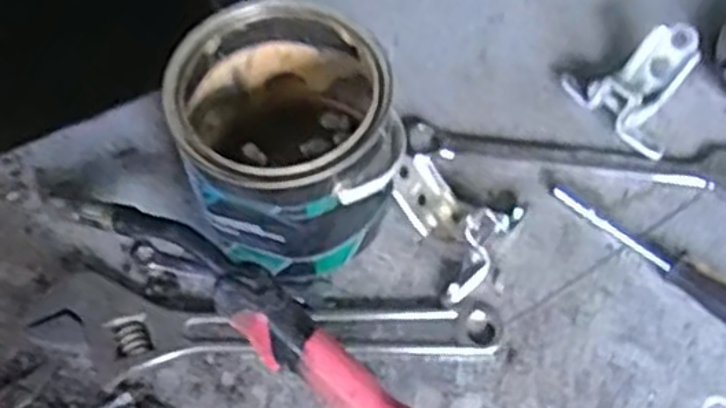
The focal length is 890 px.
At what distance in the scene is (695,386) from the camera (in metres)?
0.670

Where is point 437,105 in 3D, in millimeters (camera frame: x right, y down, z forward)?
(68, -91, 811)

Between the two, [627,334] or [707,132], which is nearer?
[627,334]

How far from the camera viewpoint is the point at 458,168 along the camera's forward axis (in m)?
0.750

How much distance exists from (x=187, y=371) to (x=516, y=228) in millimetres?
285

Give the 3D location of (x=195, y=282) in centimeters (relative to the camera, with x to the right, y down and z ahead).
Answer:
(-13.4, 6.3, 71.2)

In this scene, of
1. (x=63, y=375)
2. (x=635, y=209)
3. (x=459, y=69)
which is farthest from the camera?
(x=459, y=69)

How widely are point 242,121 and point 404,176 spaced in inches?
5.95

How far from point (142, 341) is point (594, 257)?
0.363m

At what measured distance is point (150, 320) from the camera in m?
0.681

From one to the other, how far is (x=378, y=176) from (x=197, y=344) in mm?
193

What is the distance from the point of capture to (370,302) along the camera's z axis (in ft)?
2.302

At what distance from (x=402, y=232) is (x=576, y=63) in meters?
0.232

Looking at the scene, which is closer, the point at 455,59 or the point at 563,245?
the point at 563,245

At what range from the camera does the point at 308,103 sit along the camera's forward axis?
77.0cm

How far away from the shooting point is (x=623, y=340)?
0.687m

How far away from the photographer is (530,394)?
2.187 feet

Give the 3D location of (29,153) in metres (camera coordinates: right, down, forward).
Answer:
(-0.293, -0.045, 0.776)

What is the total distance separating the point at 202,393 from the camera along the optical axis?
66.7 cm

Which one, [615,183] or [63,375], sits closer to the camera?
[63,375]

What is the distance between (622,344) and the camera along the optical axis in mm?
685

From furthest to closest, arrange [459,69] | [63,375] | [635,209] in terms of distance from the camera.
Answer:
[459,69] → [635,209] → [63,375]

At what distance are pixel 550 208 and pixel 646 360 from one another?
0.471 ft
